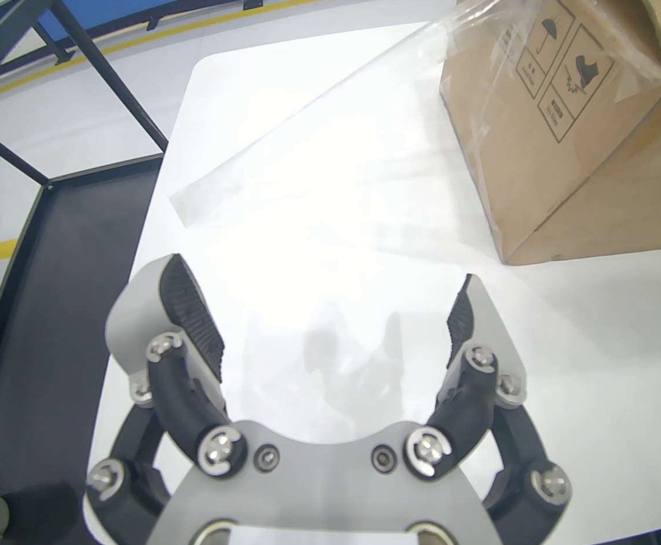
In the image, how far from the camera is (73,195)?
62.8 cm

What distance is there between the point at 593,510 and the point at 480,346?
19.4cm

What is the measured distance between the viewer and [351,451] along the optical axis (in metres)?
0.062

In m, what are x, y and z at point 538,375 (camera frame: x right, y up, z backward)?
(0.149, -0.074, -0.197)

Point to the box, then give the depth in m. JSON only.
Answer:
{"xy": [575, 108], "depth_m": 0.131}

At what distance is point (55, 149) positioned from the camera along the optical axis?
133.4 cm

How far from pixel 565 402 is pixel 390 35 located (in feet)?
1.578

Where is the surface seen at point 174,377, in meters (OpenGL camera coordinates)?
(-0.043, -0.029, -0.075)

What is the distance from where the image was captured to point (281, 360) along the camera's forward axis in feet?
0.736

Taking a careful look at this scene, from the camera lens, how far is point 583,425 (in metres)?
0.181

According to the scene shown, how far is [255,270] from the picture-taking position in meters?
0.259

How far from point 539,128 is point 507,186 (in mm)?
50

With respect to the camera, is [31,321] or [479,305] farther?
[31,321]

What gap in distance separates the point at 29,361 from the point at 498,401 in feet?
2.324

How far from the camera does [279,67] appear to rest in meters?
0.379

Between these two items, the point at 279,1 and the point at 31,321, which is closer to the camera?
the point at 31,321

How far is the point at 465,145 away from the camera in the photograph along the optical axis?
272 millimetres

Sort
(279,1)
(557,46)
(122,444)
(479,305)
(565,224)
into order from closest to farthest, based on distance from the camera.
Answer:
(122,444), (479,305), (557,46), (565,224), (279,1)
